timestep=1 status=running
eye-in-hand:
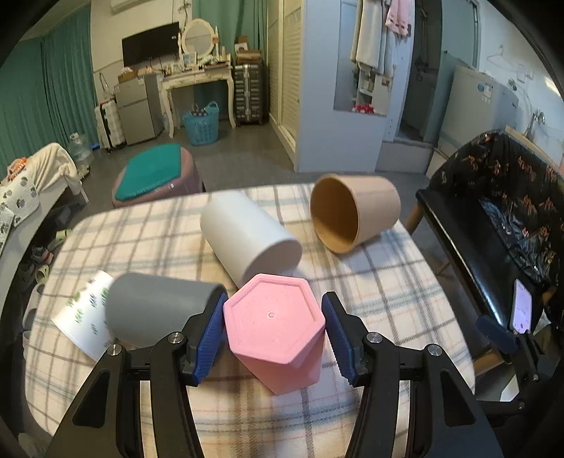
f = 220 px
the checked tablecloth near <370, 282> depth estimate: 223 millimetres
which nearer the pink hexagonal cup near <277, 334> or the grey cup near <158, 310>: the pink hexagonal cup
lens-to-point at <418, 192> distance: 461 millimetres
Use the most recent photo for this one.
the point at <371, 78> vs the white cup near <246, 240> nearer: the white cup near <246, 240>
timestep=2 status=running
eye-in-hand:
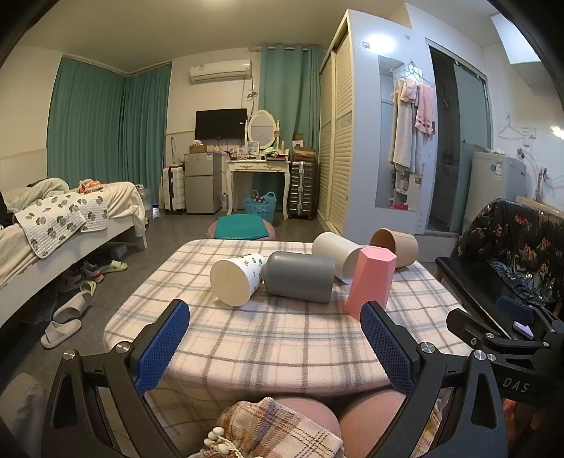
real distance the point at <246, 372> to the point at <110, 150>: 3812 millimetres
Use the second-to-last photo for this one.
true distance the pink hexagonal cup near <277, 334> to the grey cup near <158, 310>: 88 millimetres
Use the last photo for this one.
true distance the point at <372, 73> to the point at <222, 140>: 2154 millimetres
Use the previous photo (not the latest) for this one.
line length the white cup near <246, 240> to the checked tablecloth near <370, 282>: 146 millimetres
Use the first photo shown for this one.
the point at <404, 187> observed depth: 1339 millimetres
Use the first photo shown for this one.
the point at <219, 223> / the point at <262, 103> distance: 2244 millimetres
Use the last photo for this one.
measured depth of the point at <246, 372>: 197 millimetres
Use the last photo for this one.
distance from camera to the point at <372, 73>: 1037 millimetres
